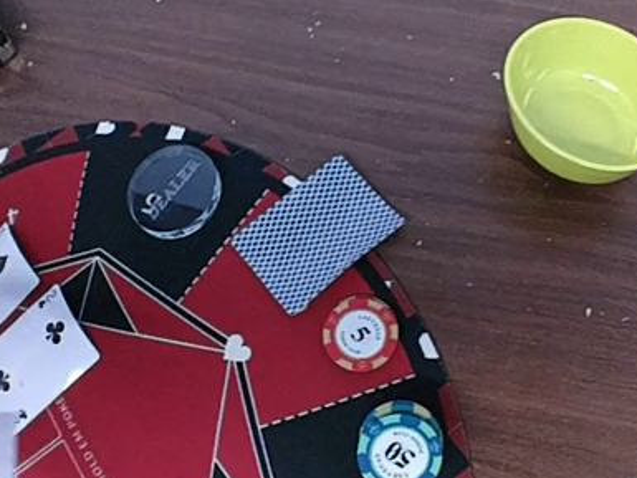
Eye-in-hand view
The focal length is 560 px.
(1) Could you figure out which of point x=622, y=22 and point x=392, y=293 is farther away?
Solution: Point x=622, y=22.
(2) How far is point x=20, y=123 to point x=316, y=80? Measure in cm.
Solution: Around 23.7 cm.
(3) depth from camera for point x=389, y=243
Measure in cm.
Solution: Around 32.4 cm.
